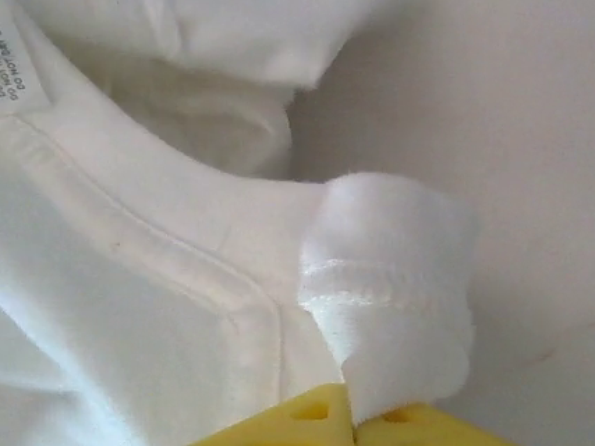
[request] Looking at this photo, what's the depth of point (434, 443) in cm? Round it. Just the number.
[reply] 7
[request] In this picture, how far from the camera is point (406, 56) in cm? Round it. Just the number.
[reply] 26
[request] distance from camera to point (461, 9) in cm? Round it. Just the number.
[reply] 25
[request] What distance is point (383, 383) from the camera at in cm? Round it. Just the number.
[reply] 8
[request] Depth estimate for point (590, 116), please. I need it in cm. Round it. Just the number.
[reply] 21
